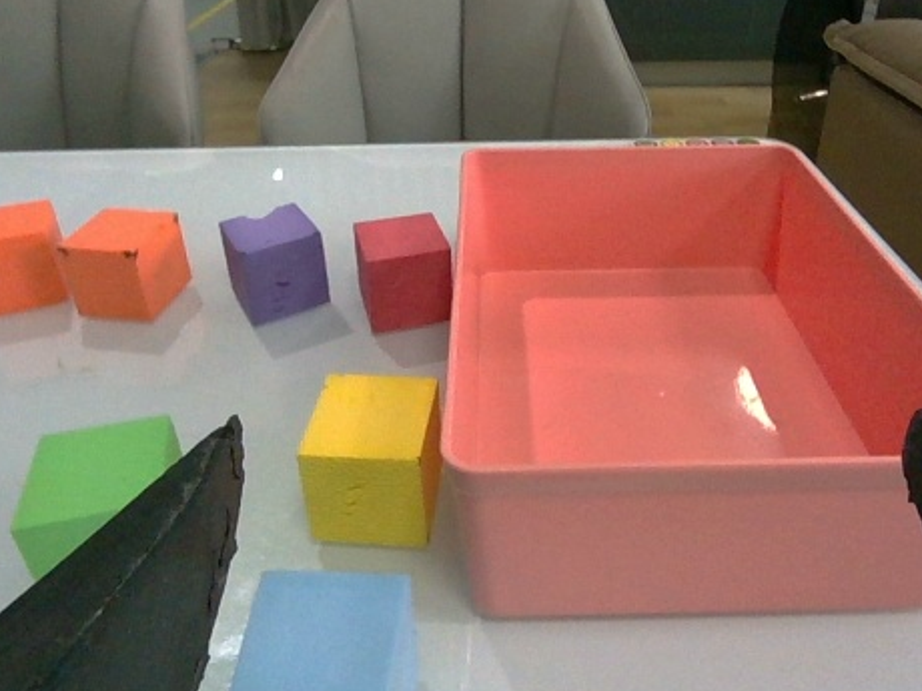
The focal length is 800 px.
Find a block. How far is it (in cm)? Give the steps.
Pixel: (369, 443)
Endpoints: (369, 377), (369, 543)
Size in the image = 543 - 377 = 166 px
Physical size ≈ 8.3 cm
Distance from the camera = focal length × physical size / size in the image = 800 × 8.3 / 166 = 40.0 cm
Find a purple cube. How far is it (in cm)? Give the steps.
Pixel: (277, 263)
Endpoints: (265, 216), (290, 313)
Size in the image = √((290 - 265)² + (313 - 216)²) = 100 px
Physical size ≈ 7.3 cm
Distance from the camera = focal length × physical size / size in the image = 800 × 7.3 / 100 = 58.4 cm
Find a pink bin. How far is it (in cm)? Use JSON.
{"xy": [696, 357], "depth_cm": 53.4}
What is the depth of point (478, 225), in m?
0.574
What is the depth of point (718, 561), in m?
0.341
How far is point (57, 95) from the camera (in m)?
1.090
